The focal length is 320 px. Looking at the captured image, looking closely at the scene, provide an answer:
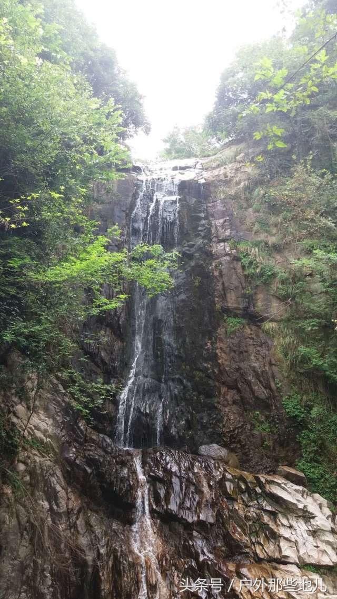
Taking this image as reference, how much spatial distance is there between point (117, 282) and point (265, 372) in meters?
4.98

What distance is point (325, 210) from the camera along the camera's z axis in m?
11.0

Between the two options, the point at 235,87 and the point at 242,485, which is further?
the point at 235,87

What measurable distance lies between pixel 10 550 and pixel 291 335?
8185 mm

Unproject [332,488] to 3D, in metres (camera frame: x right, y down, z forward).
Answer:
(3.75, 4.31, 7.25)

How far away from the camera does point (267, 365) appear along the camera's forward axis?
9.25 m

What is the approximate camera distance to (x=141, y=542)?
239 inches

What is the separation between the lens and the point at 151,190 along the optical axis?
48.5ft

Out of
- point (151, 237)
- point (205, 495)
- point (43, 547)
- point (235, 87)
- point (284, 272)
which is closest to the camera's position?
point (43, 547)

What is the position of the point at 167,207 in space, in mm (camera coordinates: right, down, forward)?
(-57, -4003, 13812)

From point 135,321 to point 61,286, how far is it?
17.2ft

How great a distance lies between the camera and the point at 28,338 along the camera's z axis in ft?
17.7

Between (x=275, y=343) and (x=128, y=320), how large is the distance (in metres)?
4.82

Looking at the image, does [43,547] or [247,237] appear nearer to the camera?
[43,547]

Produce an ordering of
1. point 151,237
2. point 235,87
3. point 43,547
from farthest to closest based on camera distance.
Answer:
1. point 235,87
2. point 151,237
3. point 43,547

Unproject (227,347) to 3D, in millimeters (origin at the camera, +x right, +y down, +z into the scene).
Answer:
(1837, 1491, 9922)

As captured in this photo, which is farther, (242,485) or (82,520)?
(242,485)

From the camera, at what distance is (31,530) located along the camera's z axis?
15.0 ft

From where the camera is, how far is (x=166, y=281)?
9.98m

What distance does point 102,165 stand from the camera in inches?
425

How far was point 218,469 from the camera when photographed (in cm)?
727

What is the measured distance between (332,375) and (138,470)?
5.41m

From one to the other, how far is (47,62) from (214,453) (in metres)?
10.6
